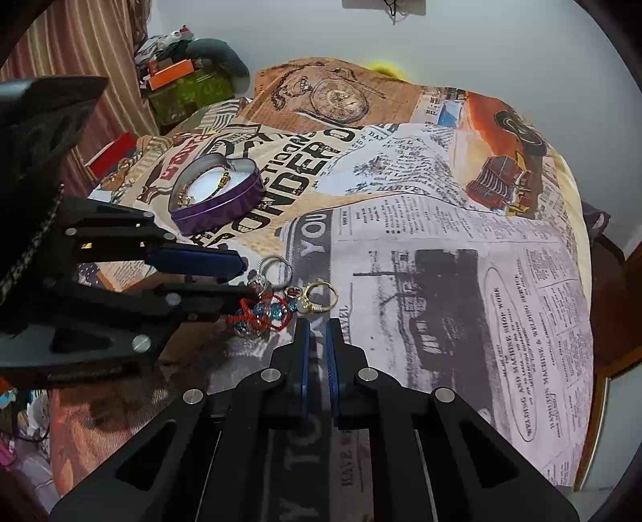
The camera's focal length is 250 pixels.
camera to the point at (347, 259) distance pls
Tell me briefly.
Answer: Depth: 16 cm.
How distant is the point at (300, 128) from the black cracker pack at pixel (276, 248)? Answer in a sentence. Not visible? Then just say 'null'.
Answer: null
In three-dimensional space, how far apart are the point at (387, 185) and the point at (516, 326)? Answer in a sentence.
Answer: It comes to 16 cm.
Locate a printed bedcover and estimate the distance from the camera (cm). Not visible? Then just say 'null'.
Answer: (441, 241), 16 cm
